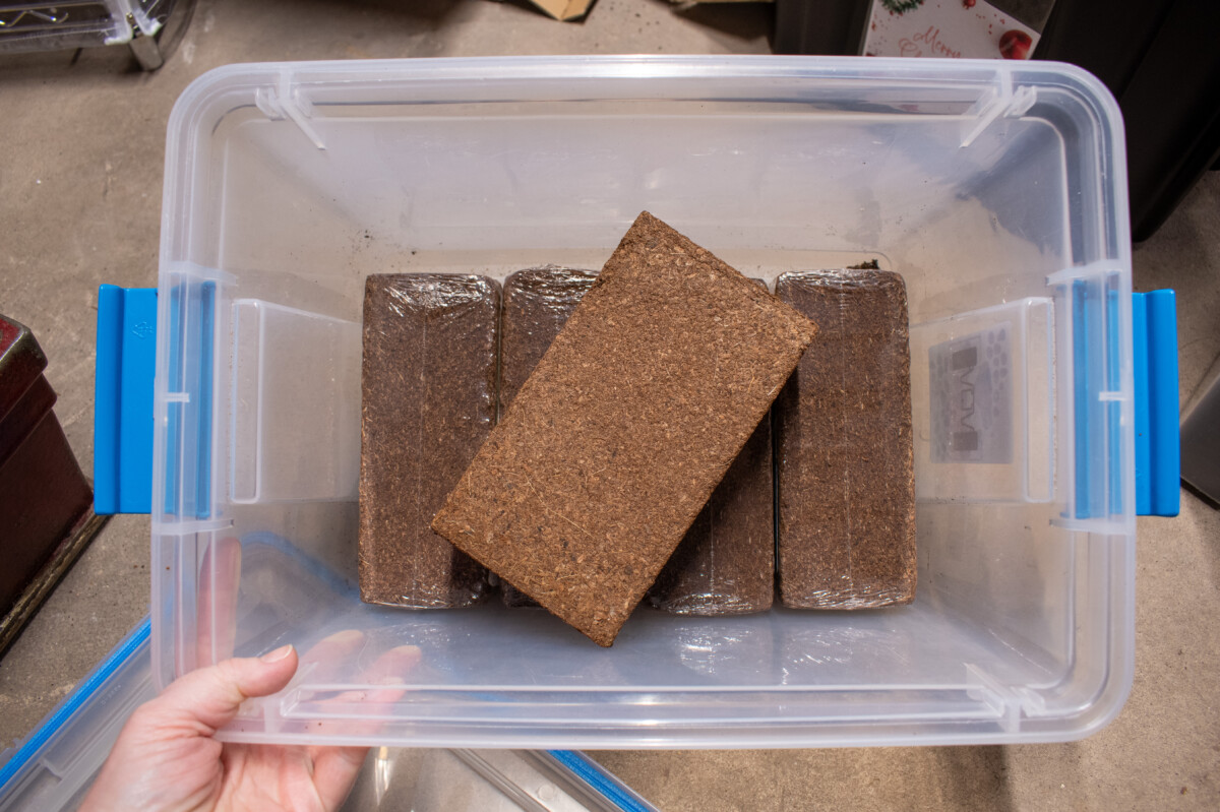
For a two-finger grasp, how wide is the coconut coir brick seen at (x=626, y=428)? 9.9 cm.
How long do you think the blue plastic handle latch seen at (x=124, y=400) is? 9.8 cm.
